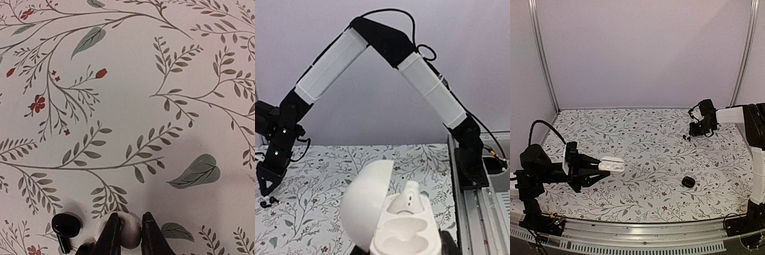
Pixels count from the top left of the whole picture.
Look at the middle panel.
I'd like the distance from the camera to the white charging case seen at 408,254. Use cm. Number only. 6.8
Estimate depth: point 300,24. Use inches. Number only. 30.2
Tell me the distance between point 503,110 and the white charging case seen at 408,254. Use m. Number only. 0.785
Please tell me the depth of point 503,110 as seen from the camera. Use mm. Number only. 744
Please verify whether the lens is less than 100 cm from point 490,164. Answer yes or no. Yes.
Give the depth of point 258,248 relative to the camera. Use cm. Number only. 41.2
